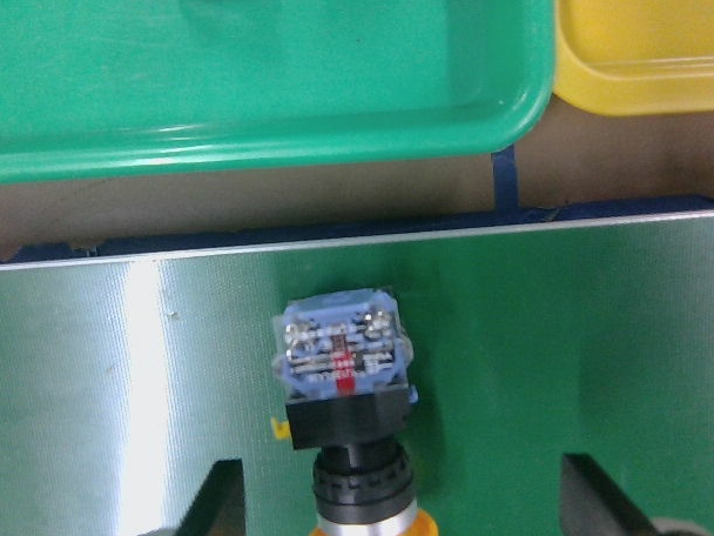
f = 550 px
Out of the spot at x=68, y=292 and the spot at x=578, y=75, which is closer in? Answer in JSON.
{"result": "spot at x=68, y=292"}
What's the camera depth reading for the spot at x=175, y=483? Give it in cm. Answer in JSON.
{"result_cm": 17.8}
So how far away from us is the spot at x=71, y=494 in this picture? Give it in cm. Answer in JSON.
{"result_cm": 17.9}
How much distance separates the camera from the spot at x=38, y=455? Give it in cm. Answer in JSON.
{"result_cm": 17.8}
From where this photo was taken, how far away is the spot at x=476, y=148? Give it in cm. Answer in JSON.
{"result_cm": 19.9}
How far is the spot at x=68, y=292 from the spot at x=38, y=455? Give it in cm. Answer in JSON.
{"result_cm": 5.6}
